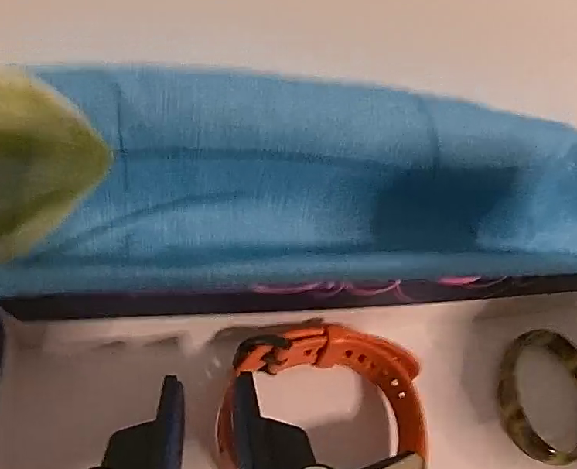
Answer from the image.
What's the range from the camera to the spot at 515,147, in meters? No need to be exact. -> 0.24 m
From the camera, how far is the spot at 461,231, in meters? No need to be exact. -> 0.26 m
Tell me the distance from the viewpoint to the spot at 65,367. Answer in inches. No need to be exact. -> 5 in
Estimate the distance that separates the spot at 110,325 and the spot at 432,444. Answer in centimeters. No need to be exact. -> 12 cm
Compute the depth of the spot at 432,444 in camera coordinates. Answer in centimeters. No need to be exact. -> 15 cm
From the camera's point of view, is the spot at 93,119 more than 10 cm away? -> yes
